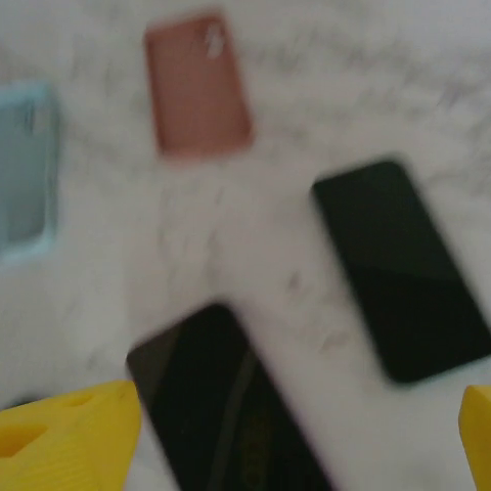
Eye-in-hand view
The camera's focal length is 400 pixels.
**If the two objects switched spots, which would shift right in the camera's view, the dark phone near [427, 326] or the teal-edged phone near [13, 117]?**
the teal-edged phone

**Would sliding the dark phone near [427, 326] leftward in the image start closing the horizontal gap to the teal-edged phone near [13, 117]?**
yes

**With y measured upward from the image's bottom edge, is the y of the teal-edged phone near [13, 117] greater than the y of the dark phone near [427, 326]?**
yes

